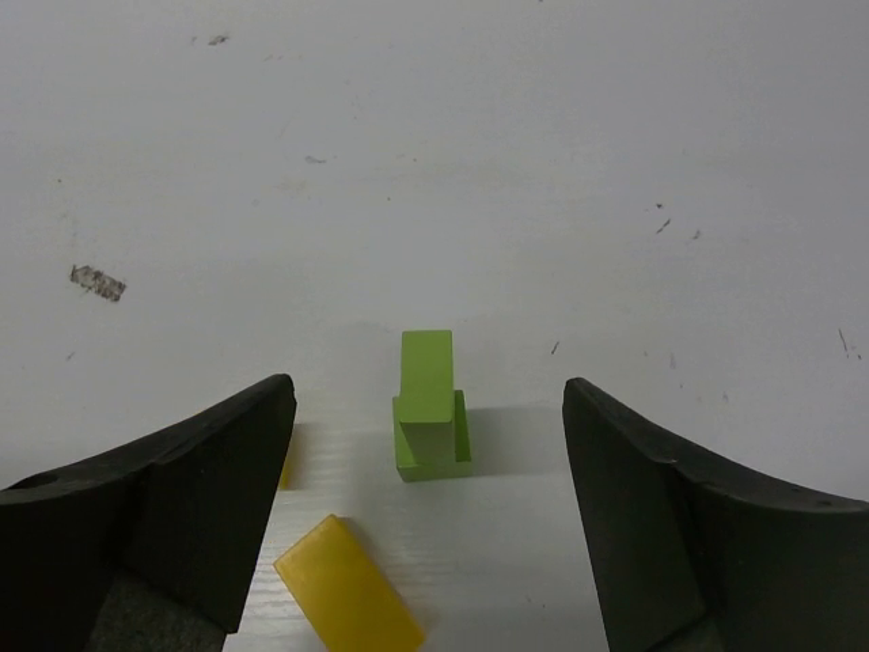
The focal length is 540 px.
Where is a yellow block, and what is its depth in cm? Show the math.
Location: (350, 586)
Opposite edges: (312, 627), (384, 575)
Span in the image = √((384 − 312)² + (627 − 575)²) = 89 px
Actual span ≈ 2.7 cm
Depth = focal length × actual span ÷ span in the image = 540 × 2.7 ÷ 89 = 16.4 cm
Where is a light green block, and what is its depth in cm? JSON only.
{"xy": [427, 378], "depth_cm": 13.4}
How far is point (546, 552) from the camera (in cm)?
18.2
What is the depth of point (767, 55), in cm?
29.0
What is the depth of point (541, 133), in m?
0.269
